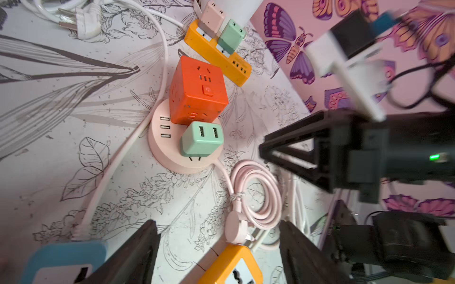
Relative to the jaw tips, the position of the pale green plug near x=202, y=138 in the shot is higher.
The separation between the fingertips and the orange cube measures 13.4 centimeters.
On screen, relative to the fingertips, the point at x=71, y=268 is lower.
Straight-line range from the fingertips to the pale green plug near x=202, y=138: 9.9 centimeters.
